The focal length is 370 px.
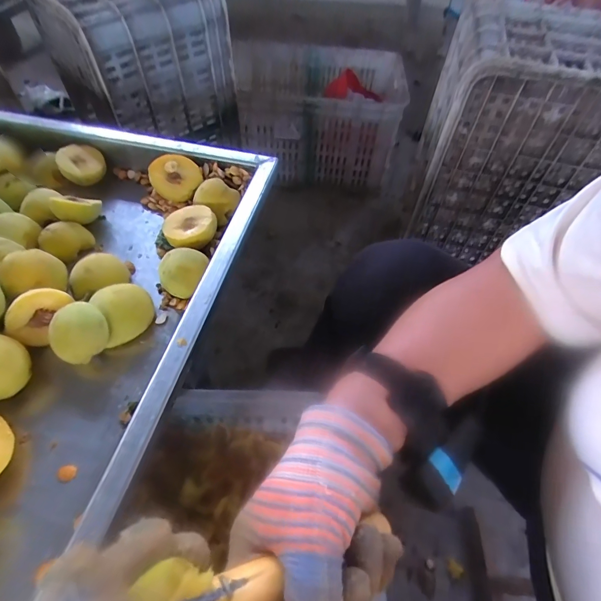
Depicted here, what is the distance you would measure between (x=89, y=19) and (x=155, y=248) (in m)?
0.459

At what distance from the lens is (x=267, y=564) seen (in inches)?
7.54

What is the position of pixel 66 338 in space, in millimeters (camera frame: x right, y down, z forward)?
(-215, 35, 343)

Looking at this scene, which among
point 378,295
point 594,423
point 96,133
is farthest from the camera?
point 96,133

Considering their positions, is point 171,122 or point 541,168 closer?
point 541,168

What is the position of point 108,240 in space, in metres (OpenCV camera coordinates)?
(-0.242, -0.076, 0.470)

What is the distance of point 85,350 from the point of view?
0.346 m

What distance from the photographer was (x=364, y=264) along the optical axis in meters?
0.412

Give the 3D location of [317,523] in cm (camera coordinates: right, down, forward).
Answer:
(0.9, 11.3, 18.8)

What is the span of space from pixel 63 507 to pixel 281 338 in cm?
60.2

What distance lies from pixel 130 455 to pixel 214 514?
9.79 inches

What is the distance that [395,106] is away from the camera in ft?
2.731

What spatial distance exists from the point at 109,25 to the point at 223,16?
210mm

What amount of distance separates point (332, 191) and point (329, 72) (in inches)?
14.72

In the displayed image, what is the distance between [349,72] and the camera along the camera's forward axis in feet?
3.313

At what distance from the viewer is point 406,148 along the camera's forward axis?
4.018 feet

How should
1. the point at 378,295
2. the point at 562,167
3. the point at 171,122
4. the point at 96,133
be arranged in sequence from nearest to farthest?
the point at 378,295
the point at 96,133
the point at 562,167
the point at 171,122

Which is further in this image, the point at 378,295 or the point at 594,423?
the point at 378,295

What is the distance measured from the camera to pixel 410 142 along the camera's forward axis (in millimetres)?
1208

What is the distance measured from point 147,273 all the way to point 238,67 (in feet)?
3.290

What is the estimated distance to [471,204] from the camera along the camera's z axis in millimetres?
679

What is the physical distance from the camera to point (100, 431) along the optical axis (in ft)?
1.081

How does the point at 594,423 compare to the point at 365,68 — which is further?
the point at 365,68
